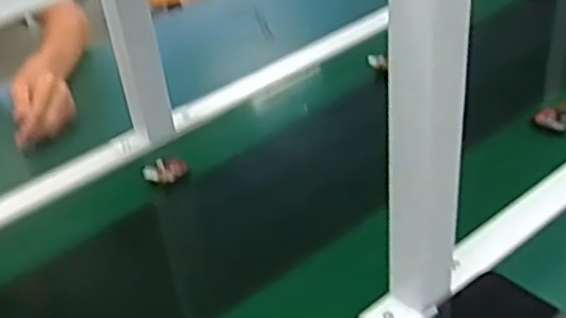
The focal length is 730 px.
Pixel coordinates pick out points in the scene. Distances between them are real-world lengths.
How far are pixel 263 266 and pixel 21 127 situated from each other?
1.431ft

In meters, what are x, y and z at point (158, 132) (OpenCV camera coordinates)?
(-0.155, -0.031, 0.906)

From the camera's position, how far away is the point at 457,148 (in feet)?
1.869

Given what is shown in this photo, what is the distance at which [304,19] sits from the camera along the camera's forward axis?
6.925ft

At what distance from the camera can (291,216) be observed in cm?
111.2

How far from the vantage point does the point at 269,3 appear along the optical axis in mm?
2215

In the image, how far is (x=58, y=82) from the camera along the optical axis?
936mm

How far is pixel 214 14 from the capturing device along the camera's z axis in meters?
2.412

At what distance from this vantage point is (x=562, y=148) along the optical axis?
0.843m

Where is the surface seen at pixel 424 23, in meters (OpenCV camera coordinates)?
(0.093, -0.088, 0.500)

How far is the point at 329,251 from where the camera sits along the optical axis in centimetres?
71.1

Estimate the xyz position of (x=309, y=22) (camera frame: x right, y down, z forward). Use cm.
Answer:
(7.1, -37.9, 210.4)

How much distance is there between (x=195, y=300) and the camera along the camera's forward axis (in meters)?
1.087
